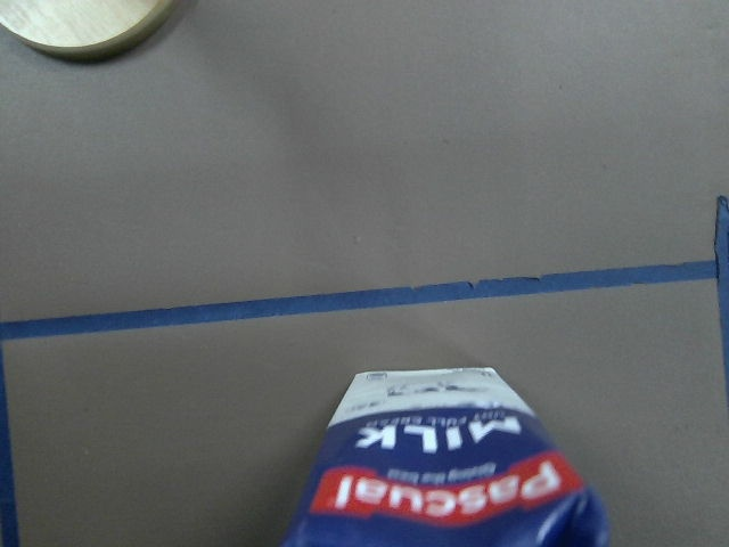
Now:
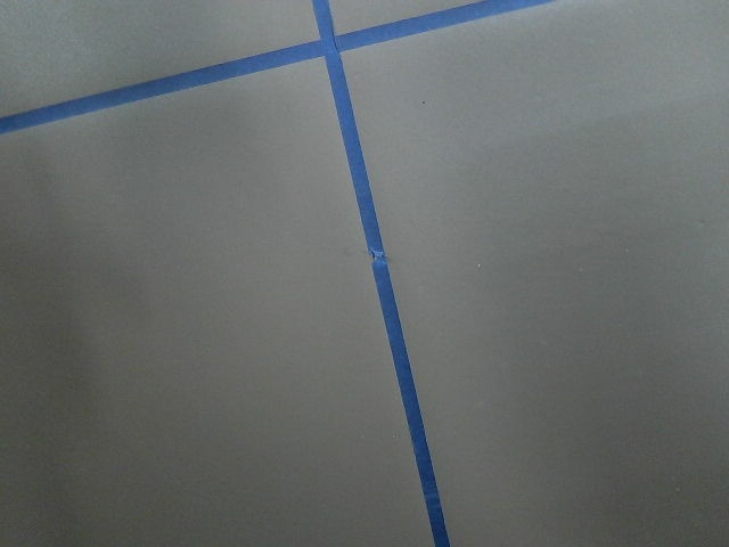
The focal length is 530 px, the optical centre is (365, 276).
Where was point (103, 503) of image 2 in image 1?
out of view
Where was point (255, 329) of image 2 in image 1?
out of view
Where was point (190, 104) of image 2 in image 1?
out of view
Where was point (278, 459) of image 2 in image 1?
out of view
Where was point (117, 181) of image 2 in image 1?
out of view
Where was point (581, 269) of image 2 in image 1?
out of view
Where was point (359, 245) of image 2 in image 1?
out of view
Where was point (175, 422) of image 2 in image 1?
out of view
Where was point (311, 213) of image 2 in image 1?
out of view
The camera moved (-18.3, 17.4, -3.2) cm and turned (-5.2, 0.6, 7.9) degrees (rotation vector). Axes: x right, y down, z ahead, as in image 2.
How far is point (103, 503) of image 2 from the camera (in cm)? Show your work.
Match in image 1: out of view, so can't triangulate
Depth by eye ≈ 35.5 cm
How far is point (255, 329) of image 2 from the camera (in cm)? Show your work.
Match in image 1: out of view, so can't triangulate
Depth by eye ≈ 34.3 cm
